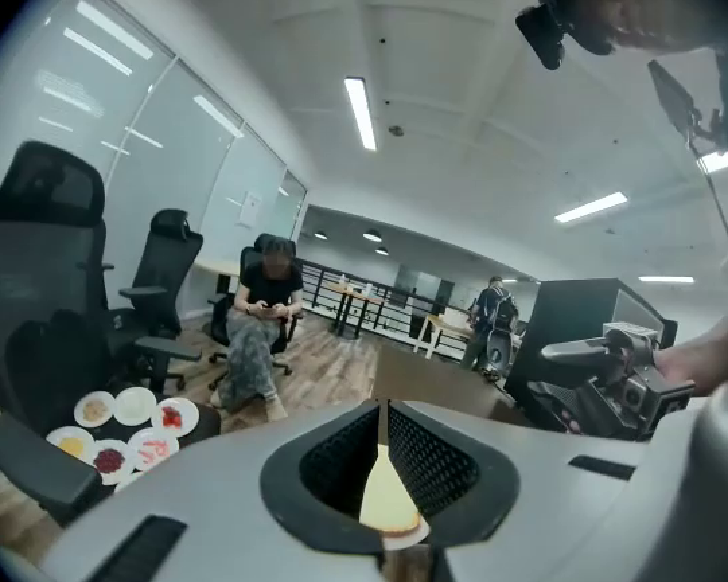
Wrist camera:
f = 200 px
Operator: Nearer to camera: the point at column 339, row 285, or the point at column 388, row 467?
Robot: The point at column 388, row 467
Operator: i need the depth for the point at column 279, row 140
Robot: ~255 cm
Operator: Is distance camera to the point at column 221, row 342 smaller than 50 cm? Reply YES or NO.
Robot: NO
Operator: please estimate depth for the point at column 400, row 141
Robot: ~331 cm
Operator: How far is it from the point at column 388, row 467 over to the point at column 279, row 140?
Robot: ~362 cm
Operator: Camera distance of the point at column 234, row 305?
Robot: ~124 cm
